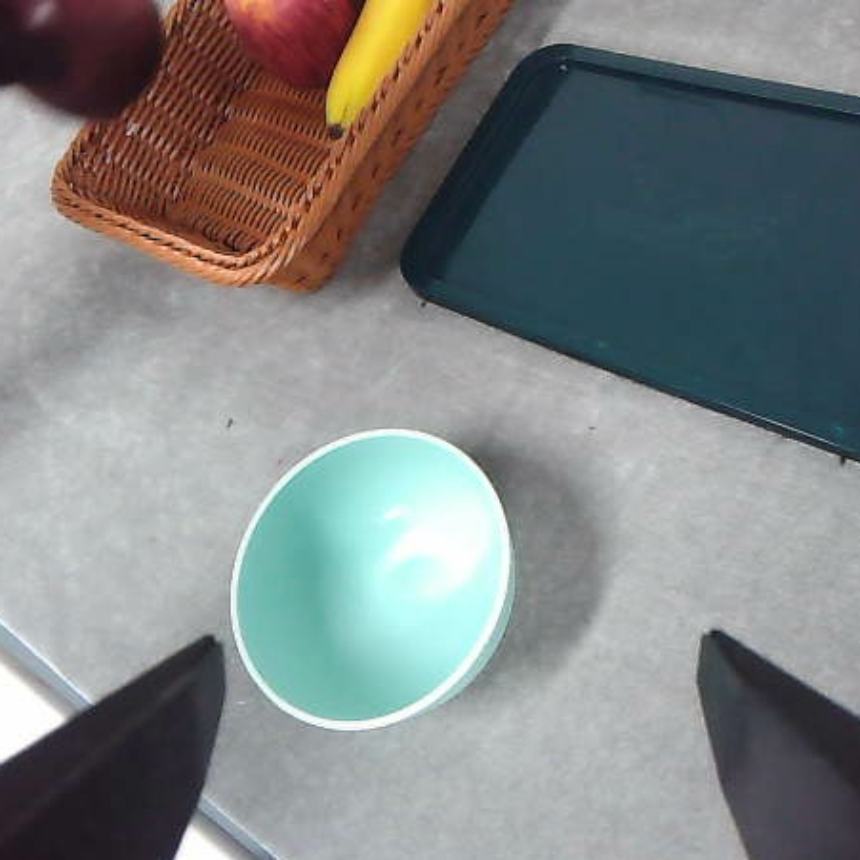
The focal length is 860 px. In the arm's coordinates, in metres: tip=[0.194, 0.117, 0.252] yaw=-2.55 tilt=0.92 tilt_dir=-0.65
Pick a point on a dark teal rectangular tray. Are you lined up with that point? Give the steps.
Dark teal rectangular tray: at (733, 237)
Spot straight below the gripper: (701, 811)
Gap right in the image: about 0.044 m
Gap up in the image: about 0.240 m
Image right, in the arm's axes = (cos(yaw), sin(yaw)) = (cos(-2.55), sin(-2.55)) = (-0.830, -0.558)
Image up, in the arm's axes = (-sin(yaw), cos(yaw)) = (0.558, -0.830)
Move = gap right * image right + gap up * image up = 0.044 * (-0.830, -0.558) + 0.240 * (0.558, -0.830) = (0.097, -0.224) m
New position = tip + move = (0.194, 0.117) + (0.097, -0.224) = (0.291, -0.107) m
Distance to move = sqrt(0.097^2 + (-0.224)^2) = 0.244 m
Lined up (within 0.02 m)? 0.244 >= 0.02, so no
